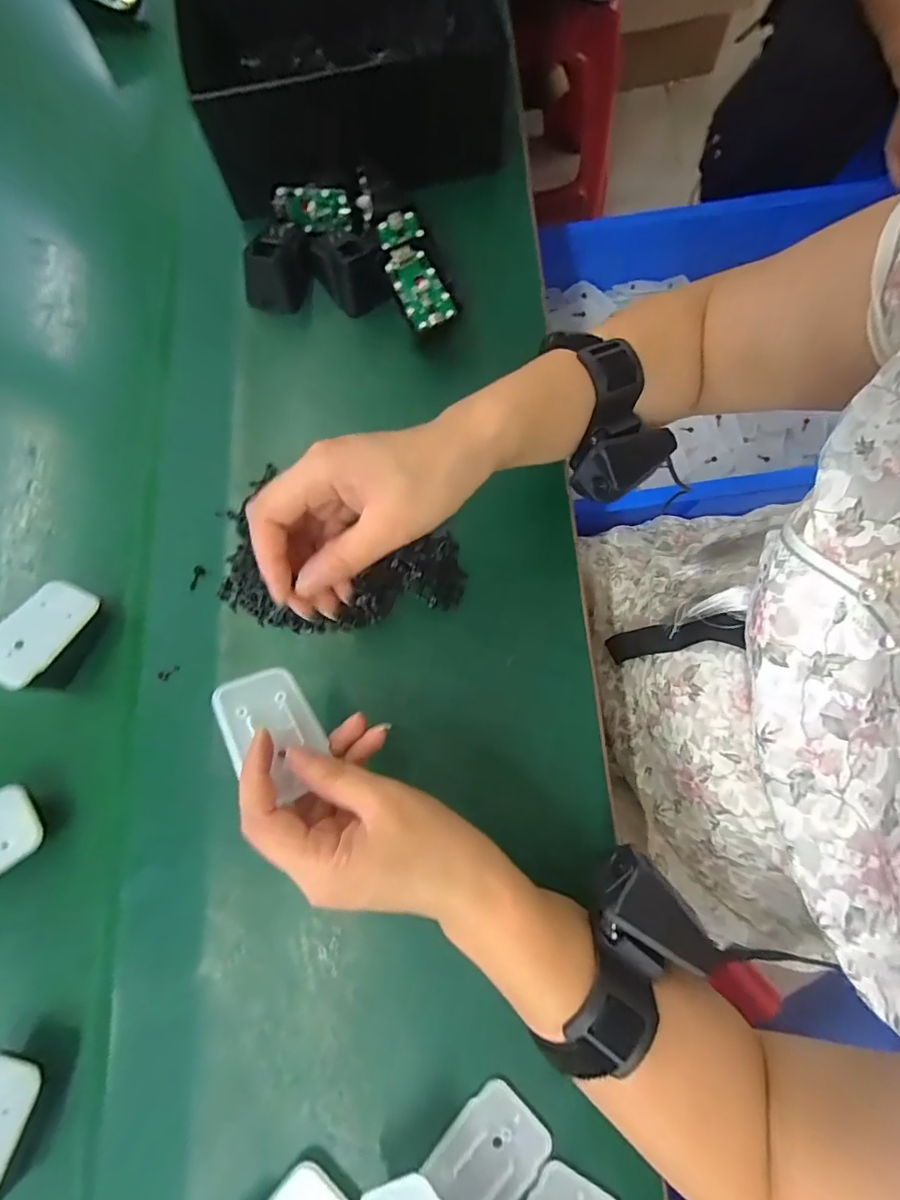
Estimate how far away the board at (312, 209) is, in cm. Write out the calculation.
Opposite edges: (274, 212), (351, 206)
Real span ~ 6.4 cm
Span in pixels = sqrt((351 - 274)**2 + (212 - 206)**2) = 77 px
Focal length ~ 510 px
Distance = focal length * real span / span in pixels = 510 * 6.4 / 77 = 42.4 cm
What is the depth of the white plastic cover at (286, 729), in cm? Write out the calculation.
Opposite edges: (250, 674), (296, 801)
Real span ~ 7.1 cm
Span in pixels = sqrt((296 - 250)**2 + (801 - 674)**2) = 135 px
Distance = focal length * real span / span in pixels = 510 * 7.1 / 135 = 26.8 cm
